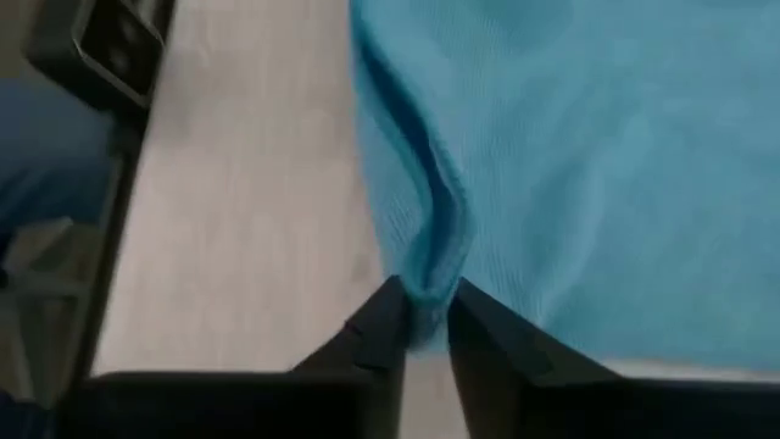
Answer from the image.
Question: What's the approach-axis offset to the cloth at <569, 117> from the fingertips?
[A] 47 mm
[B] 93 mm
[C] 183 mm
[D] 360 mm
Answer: B

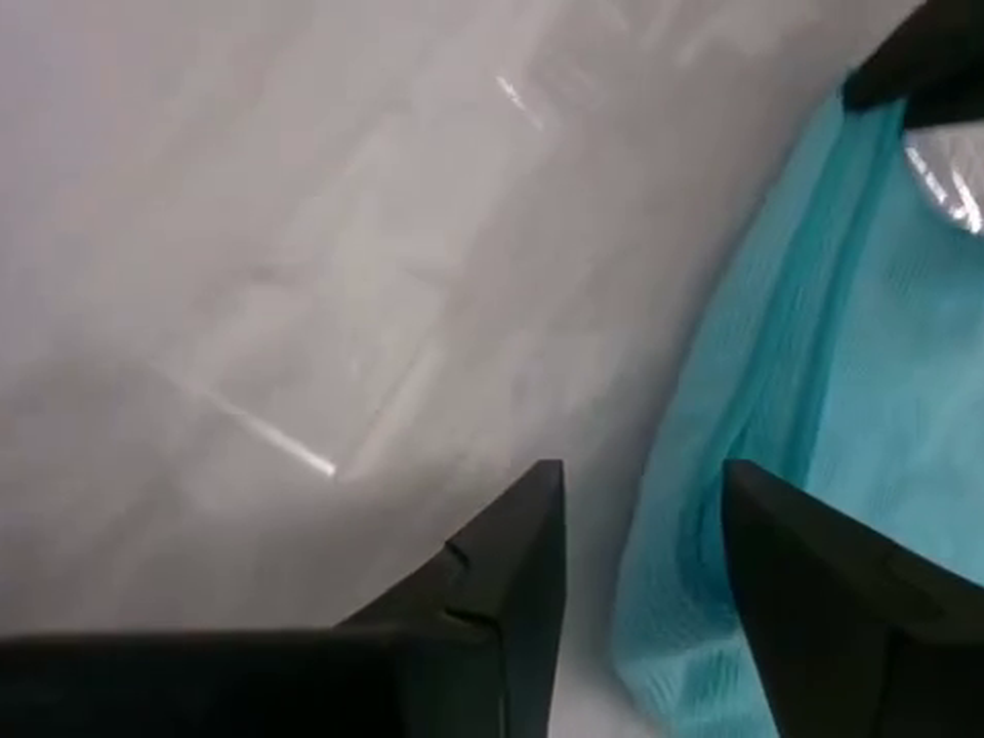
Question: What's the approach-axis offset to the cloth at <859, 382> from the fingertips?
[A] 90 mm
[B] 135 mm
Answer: A

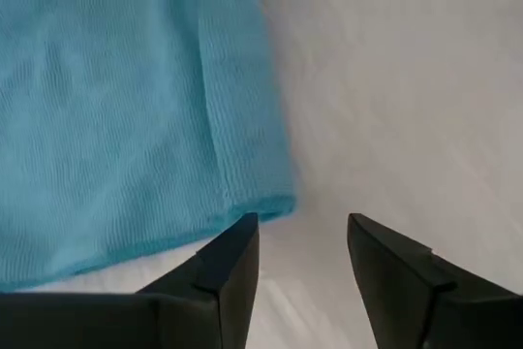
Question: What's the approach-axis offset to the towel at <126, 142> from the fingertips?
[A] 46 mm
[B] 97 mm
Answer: B

